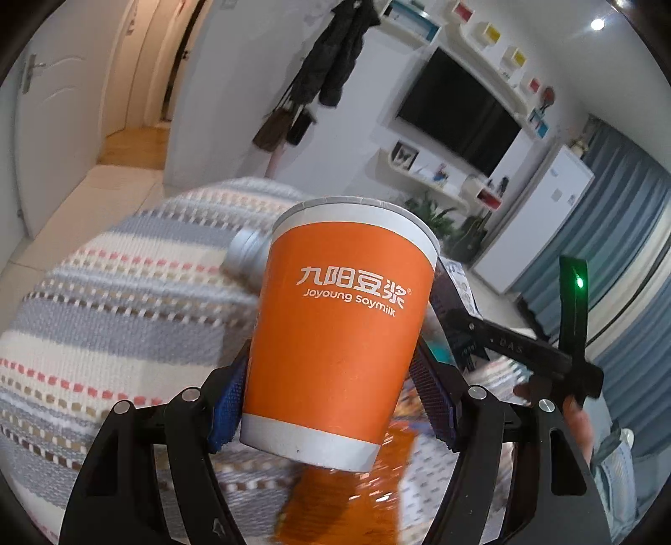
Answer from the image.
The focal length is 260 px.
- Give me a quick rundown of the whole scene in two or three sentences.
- A gripper is holding a printed paper cup above a table with a striped, woven-look cover. Behind it is a white-walled room with a wall-mounted TV, small shelves, a tall white cabinet or fridge and long curtains. A hand holding a black device with a green light shows on the right.
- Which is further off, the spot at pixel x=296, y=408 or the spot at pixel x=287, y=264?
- The spot at pixel x=287, y=264.
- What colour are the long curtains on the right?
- Blue-grey
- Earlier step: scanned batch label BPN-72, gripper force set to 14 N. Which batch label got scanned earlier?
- The batch label scanned earlier was BPN-72.
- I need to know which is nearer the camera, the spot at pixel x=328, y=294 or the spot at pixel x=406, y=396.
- The spot at pixel x=328, y=294.
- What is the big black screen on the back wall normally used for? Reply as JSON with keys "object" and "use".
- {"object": "wall-mounted TV", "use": "watching programmes and videos"}
